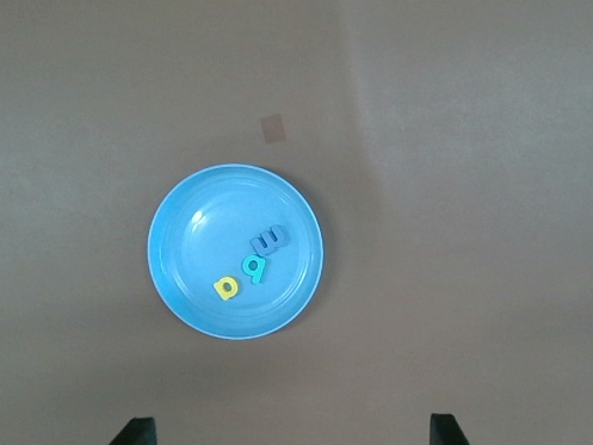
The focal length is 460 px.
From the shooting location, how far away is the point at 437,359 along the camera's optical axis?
535 mm

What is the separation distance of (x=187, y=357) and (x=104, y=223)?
0.612 feet

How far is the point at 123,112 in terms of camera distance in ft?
1.80

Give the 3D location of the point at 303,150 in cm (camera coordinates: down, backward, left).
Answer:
(-8.1, -53.6, -0.9)

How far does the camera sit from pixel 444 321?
0.53m

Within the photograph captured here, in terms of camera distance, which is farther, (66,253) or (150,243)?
(66,253)

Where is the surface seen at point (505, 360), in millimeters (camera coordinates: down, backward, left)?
(166, -529, -250)

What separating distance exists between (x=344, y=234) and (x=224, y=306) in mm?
163

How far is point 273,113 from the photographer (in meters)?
0.54

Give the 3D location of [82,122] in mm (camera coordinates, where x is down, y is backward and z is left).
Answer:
(-115, -553, 245)

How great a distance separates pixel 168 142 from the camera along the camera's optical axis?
0.55 meters

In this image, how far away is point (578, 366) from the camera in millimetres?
523

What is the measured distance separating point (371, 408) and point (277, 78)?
0.40m

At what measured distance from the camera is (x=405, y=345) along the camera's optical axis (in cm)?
53.7

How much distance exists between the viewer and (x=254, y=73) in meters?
0.54

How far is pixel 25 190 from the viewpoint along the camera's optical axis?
56.2 cm

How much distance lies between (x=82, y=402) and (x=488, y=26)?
0.65 metres

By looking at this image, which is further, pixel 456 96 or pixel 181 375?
pixel 181 375

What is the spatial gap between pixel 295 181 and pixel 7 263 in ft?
1.17

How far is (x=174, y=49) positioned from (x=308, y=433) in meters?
0.48
